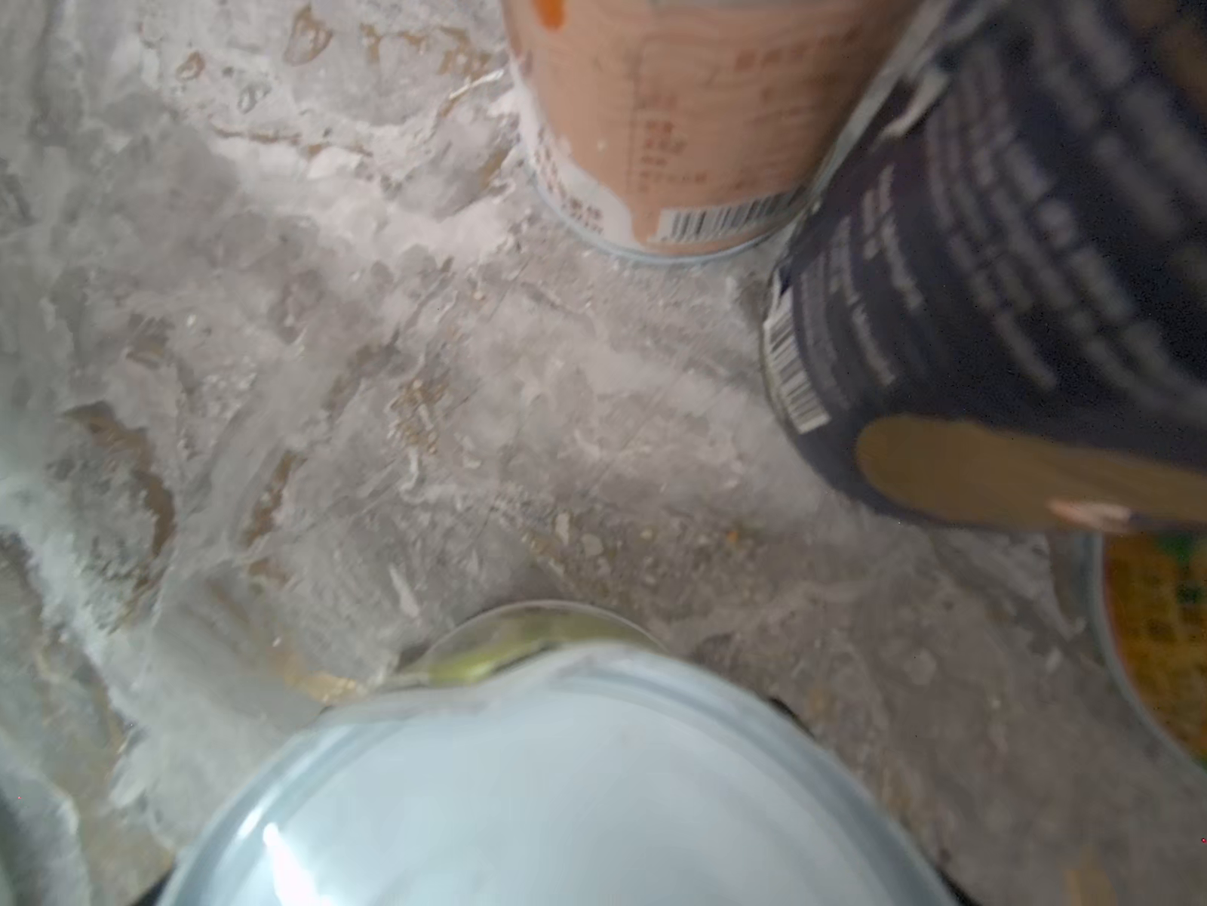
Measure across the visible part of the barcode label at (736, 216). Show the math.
Real size ≈ 2.9 cm
Endpoints: (657, 229), (791, 208)
Size in the image = √((791 - 657)² + (229 - 208)²) = 136 px
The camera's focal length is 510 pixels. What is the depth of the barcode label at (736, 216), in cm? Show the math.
Distance = focal length × real size / size in the image = 510 × 2.9 / 136 = 10.9 cm
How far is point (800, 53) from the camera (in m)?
0.063
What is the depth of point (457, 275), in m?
0.121
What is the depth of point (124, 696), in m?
0.117
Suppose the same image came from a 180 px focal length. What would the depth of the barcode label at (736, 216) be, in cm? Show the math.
Distance = focal length × real size / size in the image = 180 × 2.9 / 136 = 3.8 cm
